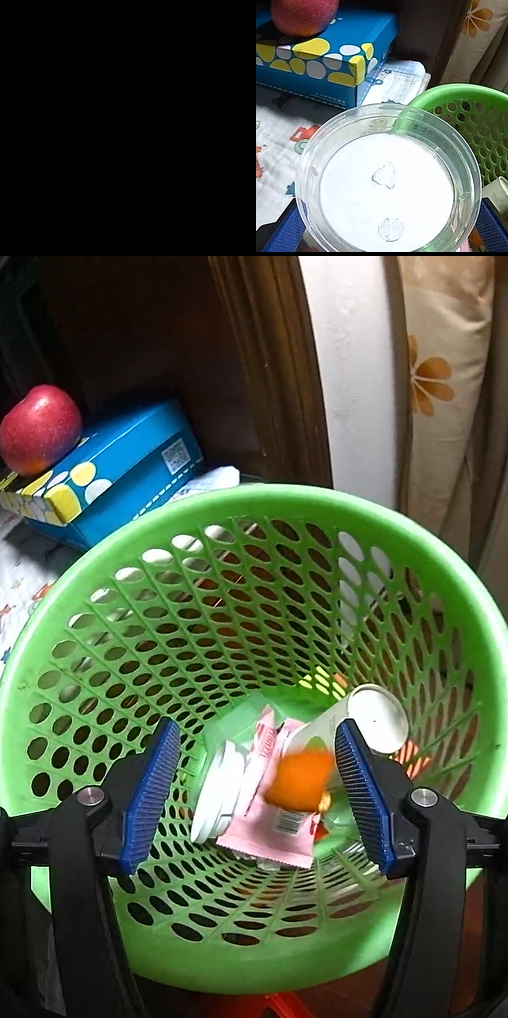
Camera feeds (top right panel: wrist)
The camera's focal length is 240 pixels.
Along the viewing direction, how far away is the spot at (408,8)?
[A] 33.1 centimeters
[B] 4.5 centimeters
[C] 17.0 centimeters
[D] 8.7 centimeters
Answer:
[A]
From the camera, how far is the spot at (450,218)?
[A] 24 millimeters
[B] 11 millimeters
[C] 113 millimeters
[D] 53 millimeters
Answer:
[C]
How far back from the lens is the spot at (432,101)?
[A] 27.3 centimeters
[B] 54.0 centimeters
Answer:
[A]
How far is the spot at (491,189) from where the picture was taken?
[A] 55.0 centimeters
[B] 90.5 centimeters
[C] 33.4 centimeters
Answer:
[C]
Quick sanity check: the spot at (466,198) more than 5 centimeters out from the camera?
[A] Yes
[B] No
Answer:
[A]
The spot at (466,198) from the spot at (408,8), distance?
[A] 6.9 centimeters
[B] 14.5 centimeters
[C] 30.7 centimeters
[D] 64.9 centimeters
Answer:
[C]
